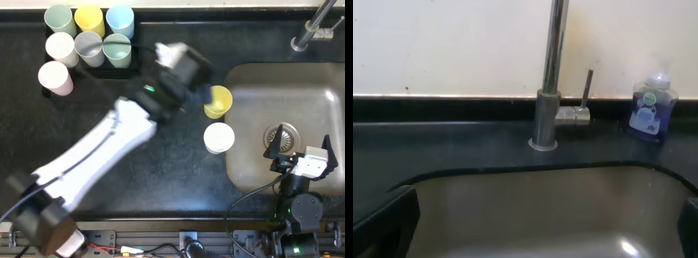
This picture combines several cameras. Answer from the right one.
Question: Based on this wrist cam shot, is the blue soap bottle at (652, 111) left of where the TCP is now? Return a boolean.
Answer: false

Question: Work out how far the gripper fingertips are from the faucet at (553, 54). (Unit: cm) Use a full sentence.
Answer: The gap between the jaw tips and the faucet at (553, 54) is about 30.7 centimeters.

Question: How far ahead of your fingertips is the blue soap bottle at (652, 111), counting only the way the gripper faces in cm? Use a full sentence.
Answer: To be level with the blue soap bottle at (652, 111), the gripper must still advance 36.7 centimeters.

